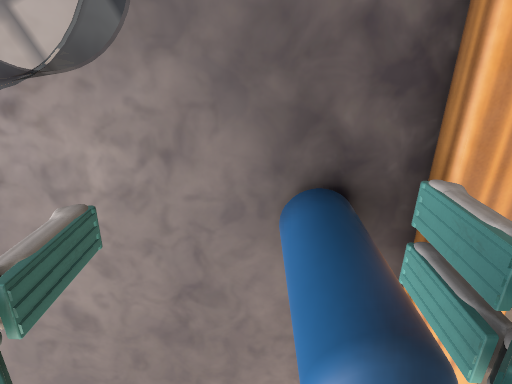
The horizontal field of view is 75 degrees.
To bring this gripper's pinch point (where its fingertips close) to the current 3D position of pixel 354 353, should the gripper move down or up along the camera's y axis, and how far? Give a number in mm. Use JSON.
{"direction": "down", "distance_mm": 46}

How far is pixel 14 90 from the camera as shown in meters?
0.244

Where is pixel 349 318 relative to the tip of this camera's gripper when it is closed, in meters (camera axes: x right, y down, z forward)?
(0.040, 0.039, 0.010)

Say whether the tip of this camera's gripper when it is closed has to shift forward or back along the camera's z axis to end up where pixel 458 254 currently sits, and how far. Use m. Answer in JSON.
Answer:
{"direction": "back", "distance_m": 0.030}

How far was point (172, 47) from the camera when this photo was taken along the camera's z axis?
0.765 feet

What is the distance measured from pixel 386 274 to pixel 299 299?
0.046 m

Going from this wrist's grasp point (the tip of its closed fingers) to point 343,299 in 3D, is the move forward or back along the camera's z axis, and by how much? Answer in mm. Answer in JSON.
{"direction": "forward", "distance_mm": 21}

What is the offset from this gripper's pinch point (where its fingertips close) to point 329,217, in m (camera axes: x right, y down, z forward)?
(0.050, 0.002, 0.092)

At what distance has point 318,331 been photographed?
0.474 feet

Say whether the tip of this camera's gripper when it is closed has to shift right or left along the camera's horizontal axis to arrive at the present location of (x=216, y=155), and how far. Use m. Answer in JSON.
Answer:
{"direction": "left", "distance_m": 0.031}

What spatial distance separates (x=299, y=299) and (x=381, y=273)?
0.044 metres

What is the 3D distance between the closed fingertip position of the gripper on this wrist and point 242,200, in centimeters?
14.9

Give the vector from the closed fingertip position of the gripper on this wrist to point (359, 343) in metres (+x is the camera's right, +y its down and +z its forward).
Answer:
(0.040, 0.044, -0.002)

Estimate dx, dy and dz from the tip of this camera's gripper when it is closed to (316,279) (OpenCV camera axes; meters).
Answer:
(0.032, 0.031, 0.042)

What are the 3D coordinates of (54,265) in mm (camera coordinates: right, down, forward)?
(-62, 23, 102)

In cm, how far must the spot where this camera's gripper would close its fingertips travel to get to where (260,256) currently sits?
17.5

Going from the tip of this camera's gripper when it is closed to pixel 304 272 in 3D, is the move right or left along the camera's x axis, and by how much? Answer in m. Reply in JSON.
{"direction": "right", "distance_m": 0.027}

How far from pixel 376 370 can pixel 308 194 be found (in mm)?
155

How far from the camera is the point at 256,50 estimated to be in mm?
234

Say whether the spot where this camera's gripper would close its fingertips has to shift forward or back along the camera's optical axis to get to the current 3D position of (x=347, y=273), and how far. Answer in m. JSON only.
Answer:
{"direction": "forward", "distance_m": 0.036}
